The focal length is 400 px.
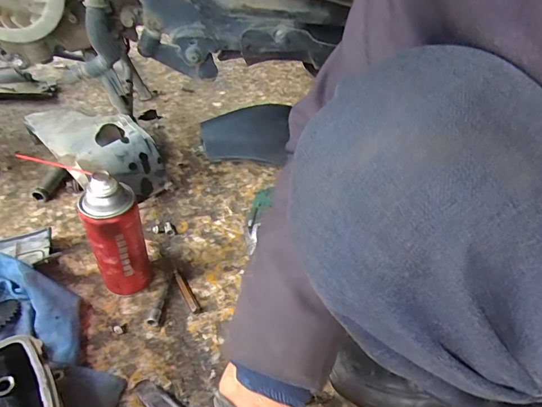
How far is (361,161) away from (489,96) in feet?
0.147

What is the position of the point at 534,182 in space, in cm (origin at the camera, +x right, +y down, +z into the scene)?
(8.0, -0.6, 12.0)

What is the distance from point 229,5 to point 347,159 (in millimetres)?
422

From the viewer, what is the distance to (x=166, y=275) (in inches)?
21.17

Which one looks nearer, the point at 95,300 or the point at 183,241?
the point at 95,300

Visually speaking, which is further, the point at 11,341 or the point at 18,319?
the point at 18,319

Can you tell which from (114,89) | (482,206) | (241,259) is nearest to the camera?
(482,206)

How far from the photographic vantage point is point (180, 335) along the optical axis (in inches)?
18.87

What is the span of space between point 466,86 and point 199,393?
41.1 cm

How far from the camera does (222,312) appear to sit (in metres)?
0.505

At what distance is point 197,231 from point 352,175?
0.484 m

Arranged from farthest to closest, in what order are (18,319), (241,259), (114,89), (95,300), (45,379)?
(114,89), (241,259), (95,300), (18,319), (45,379)

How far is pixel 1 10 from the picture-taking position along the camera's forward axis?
49.5 centimetres

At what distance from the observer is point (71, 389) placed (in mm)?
411

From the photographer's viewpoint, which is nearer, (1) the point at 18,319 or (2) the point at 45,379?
(2) the point at 45,379

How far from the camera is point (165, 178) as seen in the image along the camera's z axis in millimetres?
638

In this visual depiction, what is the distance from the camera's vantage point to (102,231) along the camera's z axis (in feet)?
1.378

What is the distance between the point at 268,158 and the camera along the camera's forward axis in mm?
740

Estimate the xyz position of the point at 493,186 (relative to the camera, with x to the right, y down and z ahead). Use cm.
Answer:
(6.7, -0.5, 11.9)

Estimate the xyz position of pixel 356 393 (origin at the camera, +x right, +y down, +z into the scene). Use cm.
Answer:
(9.4, 20.7, 43.1)

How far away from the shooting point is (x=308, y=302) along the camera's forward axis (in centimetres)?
27.5

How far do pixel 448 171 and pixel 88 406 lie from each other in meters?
0.434
